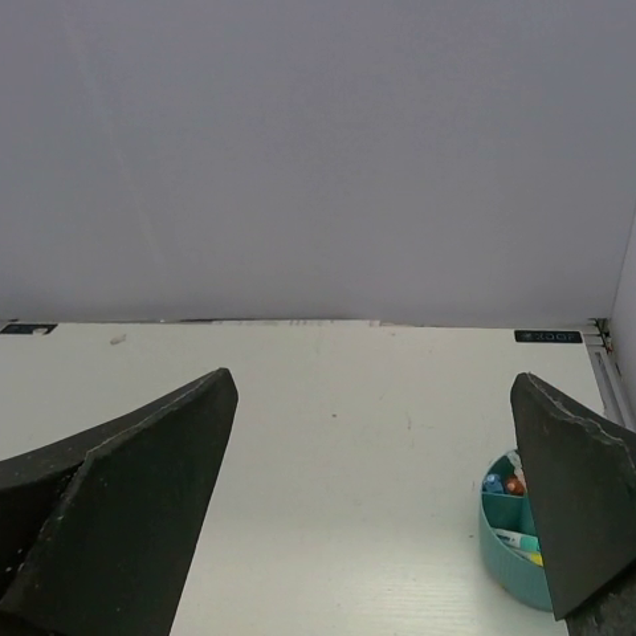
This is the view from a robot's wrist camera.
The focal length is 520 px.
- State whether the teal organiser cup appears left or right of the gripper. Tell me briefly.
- Hmm, right.
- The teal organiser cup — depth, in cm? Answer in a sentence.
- That's 49.0 centimetres.
